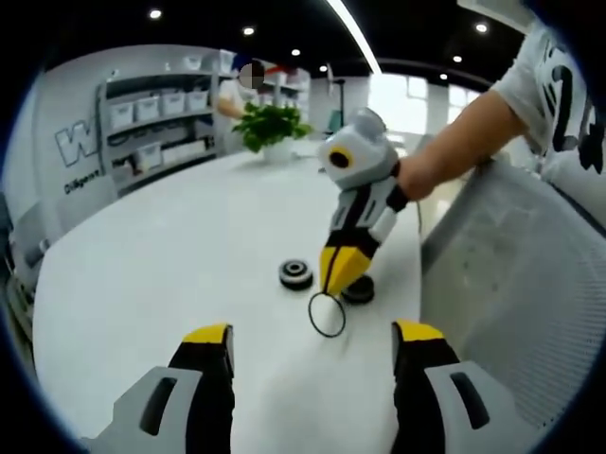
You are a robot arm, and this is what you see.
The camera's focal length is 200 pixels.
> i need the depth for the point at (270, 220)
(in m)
0.400 meters
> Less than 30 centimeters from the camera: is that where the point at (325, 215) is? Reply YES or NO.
NO
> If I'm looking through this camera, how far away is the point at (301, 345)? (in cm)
17.6 centimeters
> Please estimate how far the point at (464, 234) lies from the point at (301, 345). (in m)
0.287 meters
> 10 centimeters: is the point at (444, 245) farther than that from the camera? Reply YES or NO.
YES
